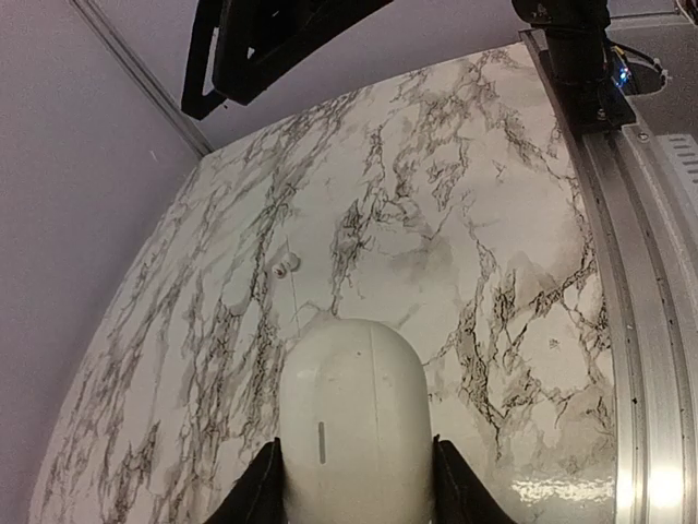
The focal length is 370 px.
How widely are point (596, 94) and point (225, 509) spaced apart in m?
0.410

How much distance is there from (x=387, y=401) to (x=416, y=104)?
1.452 ft

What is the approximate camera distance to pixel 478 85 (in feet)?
1.336

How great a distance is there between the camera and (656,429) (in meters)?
0.136

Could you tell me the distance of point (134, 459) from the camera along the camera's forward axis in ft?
0.987

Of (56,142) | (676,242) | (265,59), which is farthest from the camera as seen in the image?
(56,142)

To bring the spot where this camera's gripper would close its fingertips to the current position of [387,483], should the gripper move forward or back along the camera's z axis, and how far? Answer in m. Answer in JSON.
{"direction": "back", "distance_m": 0.019}

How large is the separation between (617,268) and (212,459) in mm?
335

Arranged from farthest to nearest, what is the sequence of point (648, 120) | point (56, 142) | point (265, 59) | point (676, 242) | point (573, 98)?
point (56, 142) > point (573, 98) > point (648, 120) > point (676, 242) > point (265, 59)

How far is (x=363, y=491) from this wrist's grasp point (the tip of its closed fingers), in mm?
21

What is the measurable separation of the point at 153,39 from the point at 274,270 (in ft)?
2.095

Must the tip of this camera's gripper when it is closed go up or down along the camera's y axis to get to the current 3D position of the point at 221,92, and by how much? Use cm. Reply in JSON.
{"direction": "up", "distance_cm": 12.0}

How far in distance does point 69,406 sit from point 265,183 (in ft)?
1.569

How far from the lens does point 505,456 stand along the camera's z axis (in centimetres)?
17.1

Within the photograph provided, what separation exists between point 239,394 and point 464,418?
0.618 feet

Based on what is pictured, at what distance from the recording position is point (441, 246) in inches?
11.16

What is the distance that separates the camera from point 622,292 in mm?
190

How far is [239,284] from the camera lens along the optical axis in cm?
38.5

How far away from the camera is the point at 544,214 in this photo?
25.1 cm

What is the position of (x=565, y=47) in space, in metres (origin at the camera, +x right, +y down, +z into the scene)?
(0.203, -0.215, 0.272)

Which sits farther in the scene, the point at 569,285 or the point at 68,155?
the point at 68,155

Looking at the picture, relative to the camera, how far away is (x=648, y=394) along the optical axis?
5.88 inches

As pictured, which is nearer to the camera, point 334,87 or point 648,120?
point 648,120

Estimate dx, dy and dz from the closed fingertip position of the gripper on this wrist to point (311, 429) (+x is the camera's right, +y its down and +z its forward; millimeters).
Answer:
(-11, -16, -13)

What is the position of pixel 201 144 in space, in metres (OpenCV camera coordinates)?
(-0.371, -0.299, 0.797)

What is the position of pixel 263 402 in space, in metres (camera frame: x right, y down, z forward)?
(-0.073, 0.105, 0.273)

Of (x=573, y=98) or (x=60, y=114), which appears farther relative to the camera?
(x=60, y=114)
